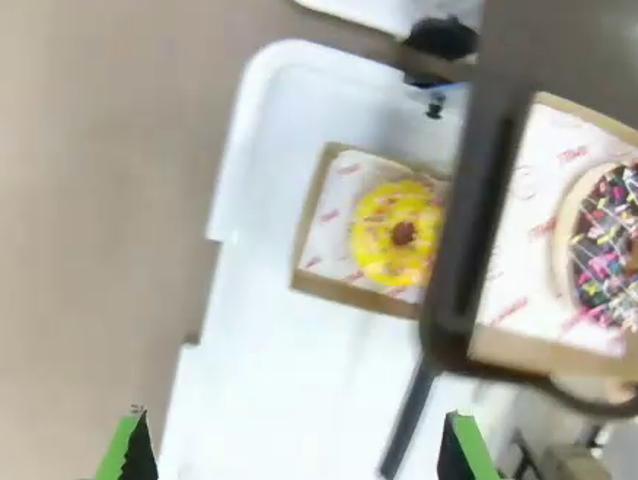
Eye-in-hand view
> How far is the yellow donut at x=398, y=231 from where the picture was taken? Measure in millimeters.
453
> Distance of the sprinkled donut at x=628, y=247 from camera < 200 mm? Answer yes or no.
no
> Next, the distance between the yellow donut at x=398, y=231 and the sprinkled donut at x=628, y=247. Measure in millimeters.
222
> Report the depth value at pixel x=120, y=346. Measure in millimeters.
470
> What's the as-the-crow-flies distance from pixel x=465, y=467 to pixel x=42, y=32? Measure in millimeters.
467
